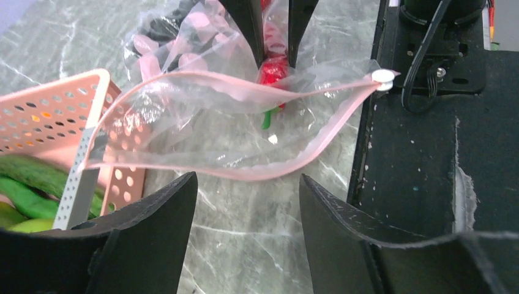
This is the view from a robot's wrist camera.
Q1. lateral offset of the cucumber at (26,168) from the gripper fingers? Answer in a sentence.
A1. To line the gripper up with the cucumber at (26,168), it needs to move 234 mm left.

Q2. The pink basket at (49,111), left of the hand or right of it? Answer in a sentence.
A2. Aligning the TCP with the pink basket at (49,111) requires a shift to the left.

